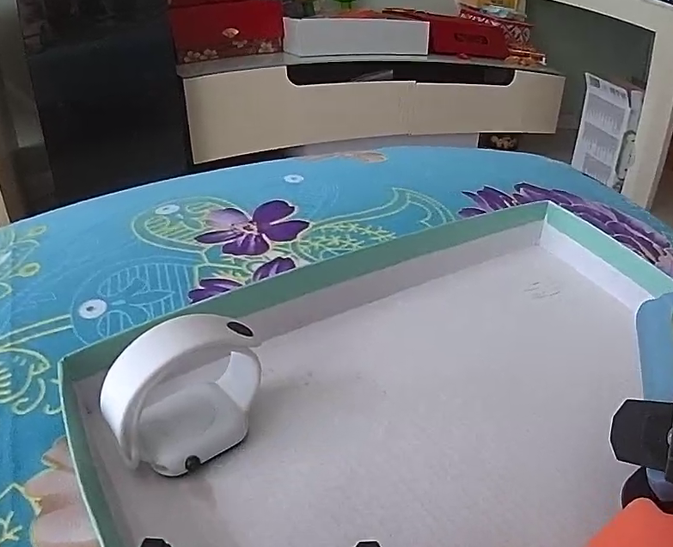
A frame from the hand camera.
Prompt: Is the spot at x=409, y=63 nearer to the camera than the spot at x=192, y=444, or the other way round?
Response: The spot at x=192, y=444.

Prompt: Is the spot at x=568, y=114 nearer to the camera than the spot at x=52, y=266, or the other way round?
Response: The spot at x=52, y=266.

Prompt: Is the spot at x=543, y=412 nearer to the camera than the spot at x=459, y=52, or the other way round?
Response: The spot at x=543, y=412.

Prompt: What depth would a depth sensor at the camera report for the spot at x=592, y=61 (feet)? Round it. Spell it out.
Response: Seven feet.

Prompt: how far away is the spot at x=409, y=63 from the spot at x=52, y=266
(in feet) Round it. Spell it out.
Response: Five feet.

Prompt: Kindly provide the distance between the spot at x=192, y=444 and the spot at x=568, y=114. (in feet) Round it. Spell it out.
Response: Seven feet.

